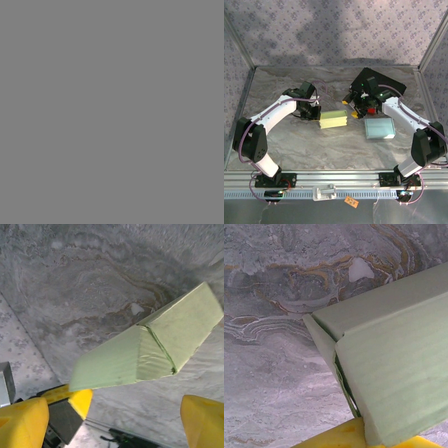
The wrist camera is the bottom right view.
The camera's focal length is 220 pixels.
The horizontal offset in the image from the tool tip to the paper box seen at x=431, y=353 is 0.022 m to the right.
